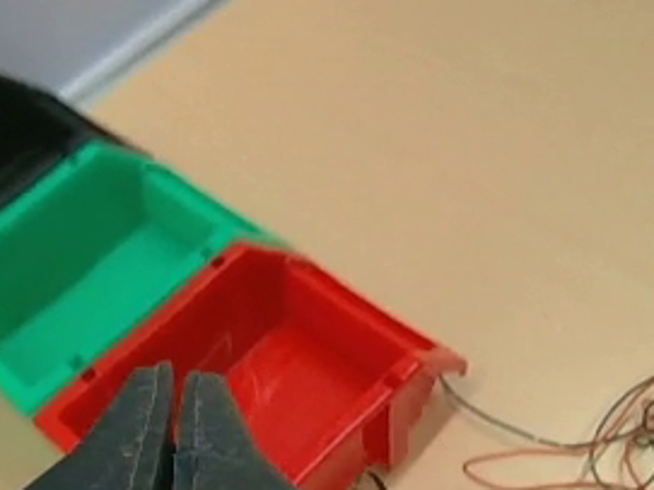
How far does pixel (590, 146) lie from the point of view of this shot in inches? Leave out the unit. 24.4
Estimate the distance that separates pixel (590, 146) and pixel (189, 158). Use inches. Leave out the unit. 10.2
Report the point-to-point distance between pixel (592, 370) and pixel (348, 440). Use inches. Leave out the unit. 6.5
Quick one: depth of pixel (466, 37) in inches? Leave out the unit. 27.4
Is it more than 10 in from the camera to pixel (469, 220)? Yes or no? Yes
Which is closer to the camera if you compare pixel (592, 370) and pixel (78, 30)? pixel (592, 370)
what's the real distance pixel (466, 37) to pixel (469, 220)
Use inches. Leave out the unit. 6.8
